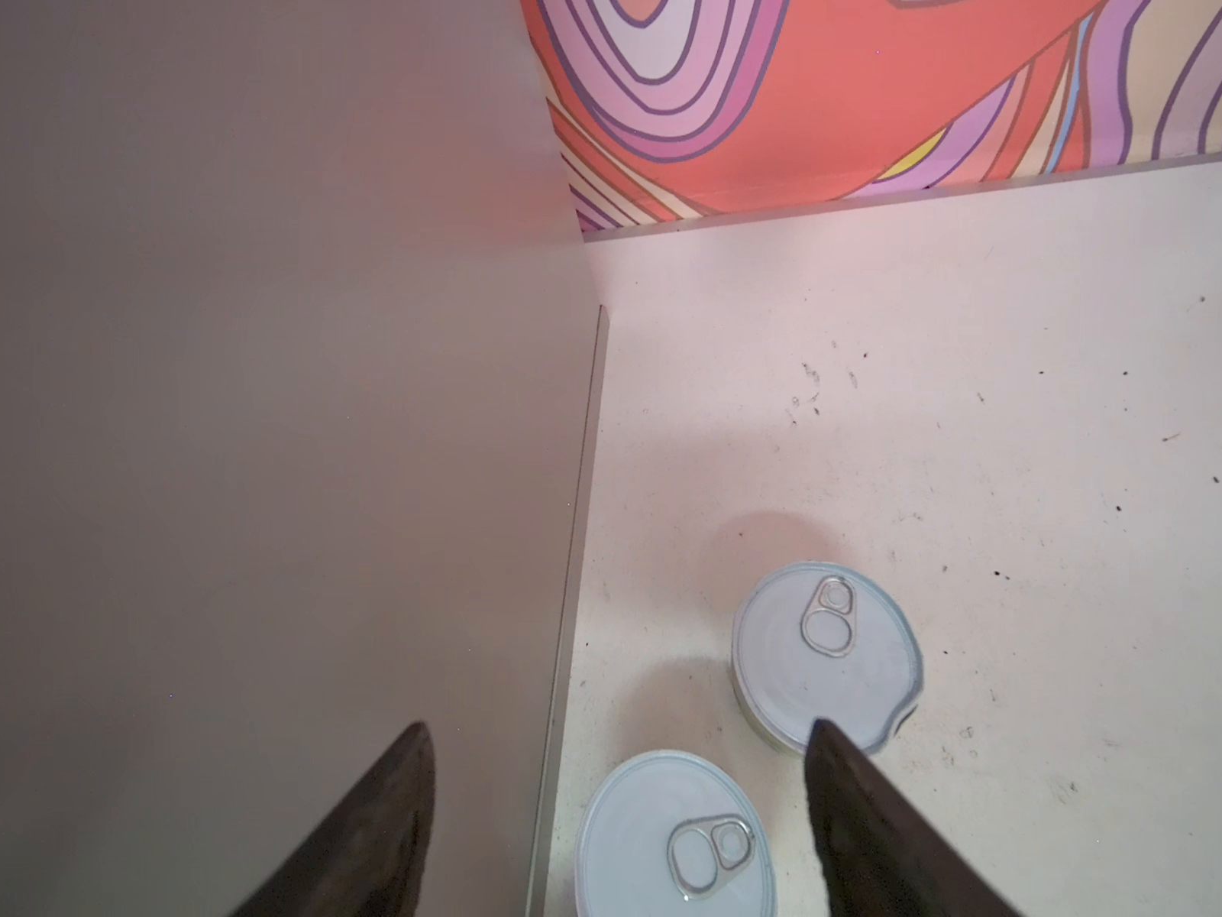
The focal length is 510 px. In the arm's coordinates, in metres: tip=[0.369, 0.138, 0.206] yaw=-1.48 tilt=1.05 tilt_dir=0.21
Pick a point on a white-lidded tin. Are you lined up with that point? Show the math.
White-lidded tin: at (673, 842)
Spot straight below the gripper: (675, 780)
Error right in the picture ~ -0.003 m
Error up in the picture ~ -0.019 m
Picture right, in the arm's axes = (cos(yaw), sin(yaw)) = (cos(-1.48), sin(-1.48)) = (0.091, -0.996)
Picture up, in the arm's axes = (-sin(yaw), cos(yaw)) = (0.996, 0.091)
Move = error right * picture right + error up * picture up = -0.003 * (0.091, -0.996) + (-0.019) * (0.996, 0.091) = (-0.019, 0.001) m
Target = tip + move = (0.369, 0.138) + (-0.019, 0.001) = (0.350, 0.139) m
Length of the move = sqrt((-0.019)**2 + 0.001**2) = 0.019 m
Lined up (within 0.02 m)? 0.019 < 0.02, so yes
